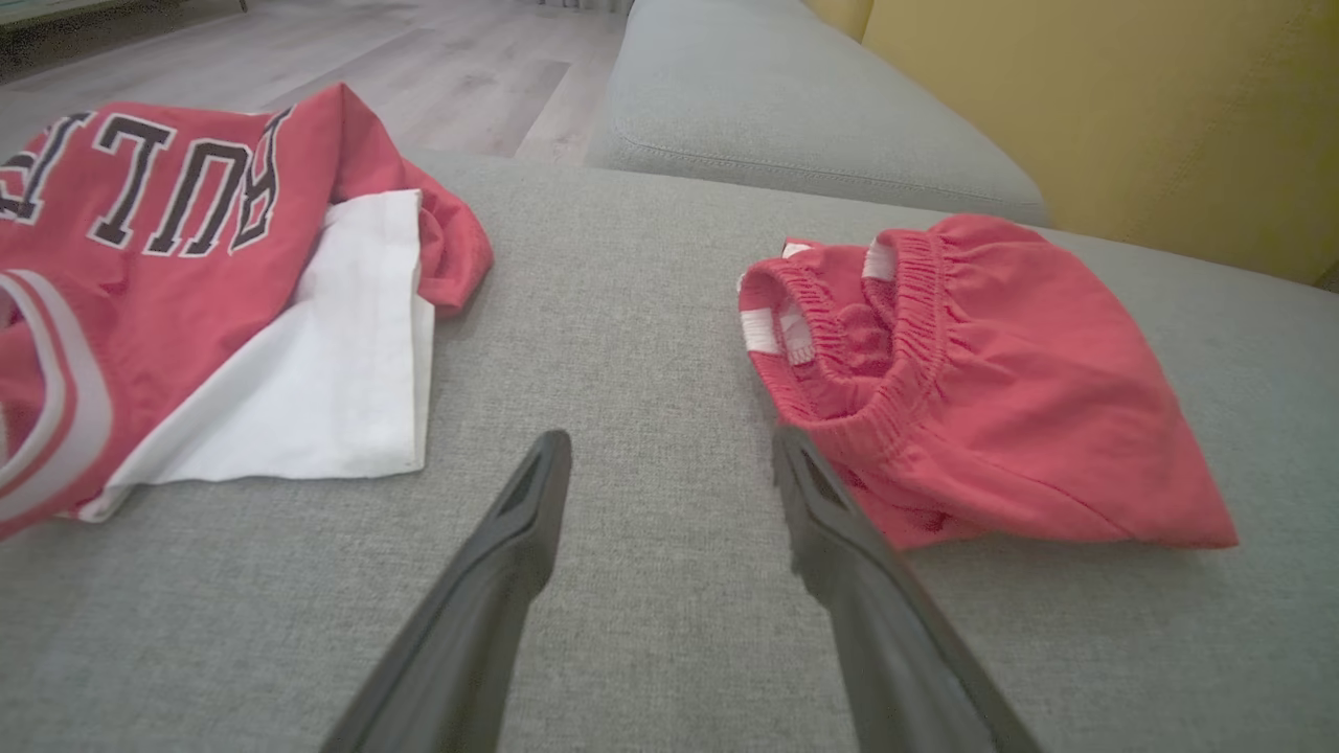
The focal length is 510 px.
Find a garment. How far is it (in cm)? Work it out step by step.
Position in the image: (950, 354)
Opposite edges: (764, 382), (1166, 380)
Size in the image = √((1166 - 764)² + (382 - 380)²) = 402 px
Actual size ≈ 13.9 cm
Depth = focal length · actual size / size in the image = 510 · 13.9 / 402 = 17.6 cm
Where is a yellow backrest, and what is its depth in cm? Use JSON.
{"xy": [1155, 103], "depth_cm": 51.8}
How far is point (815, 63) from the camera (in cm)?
78.9
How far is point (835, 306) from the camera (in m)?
0.202
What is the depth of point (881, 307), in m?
0.196
